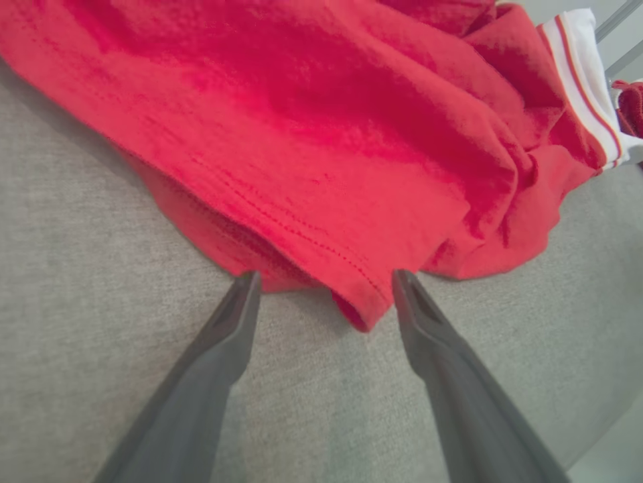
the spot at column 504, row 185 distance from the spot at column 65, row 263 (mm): 181
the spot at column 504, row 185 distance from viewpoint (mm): 158
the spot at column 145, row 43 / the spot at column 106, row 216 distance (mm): 62
